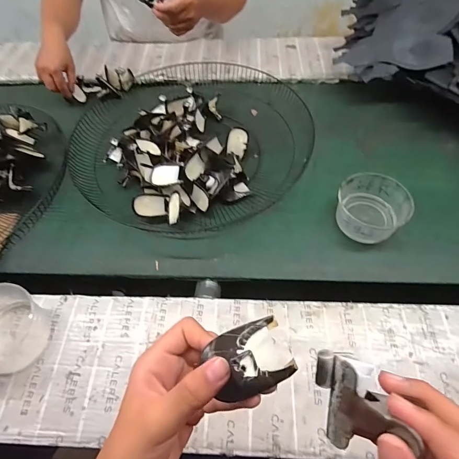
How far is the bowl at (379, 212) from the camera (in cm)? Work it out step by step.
Edges: (336, 208), (414, 208)
True size ≈ 13.7 cm
Size in the image = 414 - 336 = 78 px
Focal length ≈ 320 px
Distance = focal length × true size / size in the image = 320 × 13.7 / 78 = 56.2 cm
